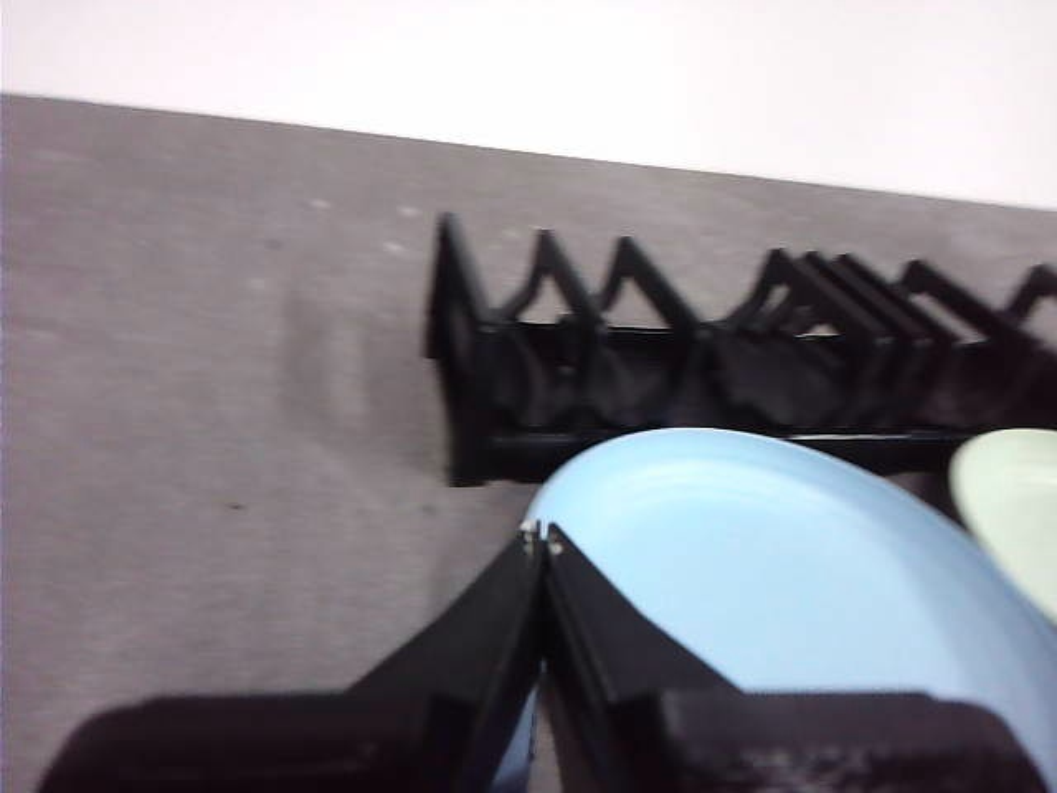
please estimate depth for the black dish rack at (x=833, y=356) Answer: 0.409 m.
